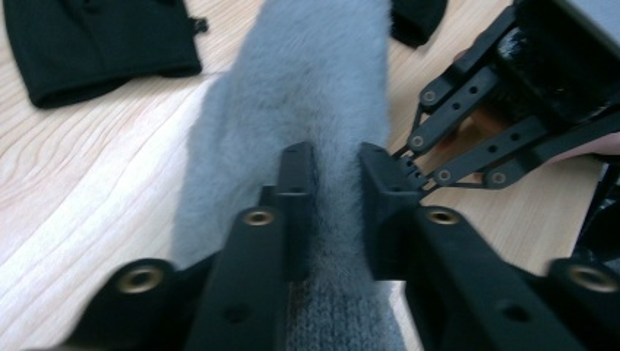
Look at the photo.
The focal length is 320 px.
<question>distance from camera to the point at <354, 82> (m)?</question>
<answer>0.125 meters</answer>
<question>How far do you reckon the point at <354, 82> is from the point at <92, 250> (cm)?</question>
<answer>14.5 centimeters</answer>
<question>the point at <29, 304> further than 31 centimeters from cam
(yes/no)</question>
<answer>No</answer>
